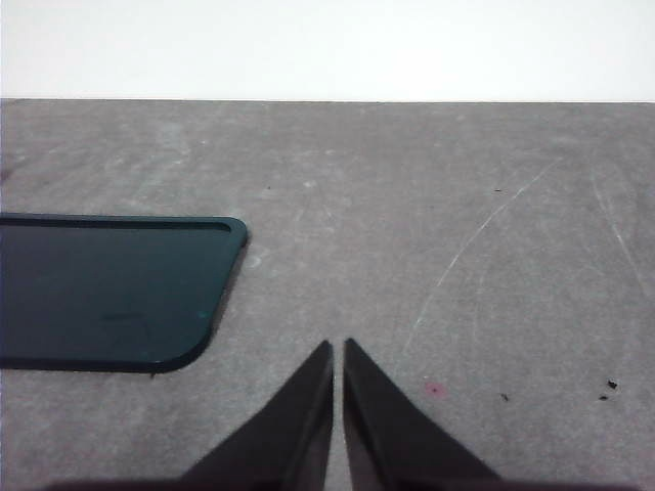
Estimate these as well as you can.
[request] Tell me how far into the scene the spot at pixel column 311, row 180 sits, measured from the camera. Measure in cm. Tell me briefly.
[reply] Estimated at 47.1 centimetres.
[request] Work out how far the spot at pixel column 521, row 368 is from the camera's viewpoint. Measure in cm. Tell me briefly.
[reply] Roughly 26.5 centimetres from the viewpoint.
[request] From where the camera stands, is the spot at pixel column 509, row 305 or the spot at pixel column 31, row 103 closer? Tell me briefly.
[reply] Pretty sure it's the spot at pixel column 509, row 305.
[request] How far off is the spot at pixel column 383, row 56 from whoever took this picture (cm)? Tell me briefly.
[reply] Depth: 64.9 centimetres.
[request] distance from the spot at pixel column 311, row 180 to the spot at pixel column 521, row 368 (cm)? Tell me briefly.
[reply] Approximately 27.9 centimetres.
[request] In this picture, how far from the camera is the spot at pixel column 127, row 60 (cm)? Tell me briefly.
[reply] The spot at pixel column 127, row 60 sits about 67.1 centimetres away.
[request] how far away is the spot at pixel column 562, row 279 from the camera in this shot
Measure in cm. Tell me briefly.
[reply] It's about 33.3 centimetres away.
